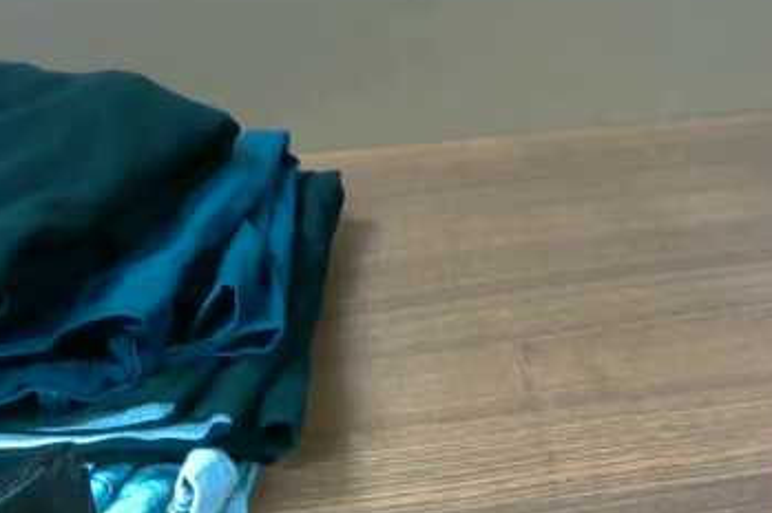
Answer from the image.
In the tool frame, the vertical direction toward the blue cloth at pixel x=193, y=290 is down.
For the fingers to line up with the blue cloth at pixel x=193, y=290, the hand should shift 11 centimetres left.
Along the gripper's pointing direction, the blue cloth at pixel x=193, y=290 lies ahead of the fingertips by 19 centimetres.
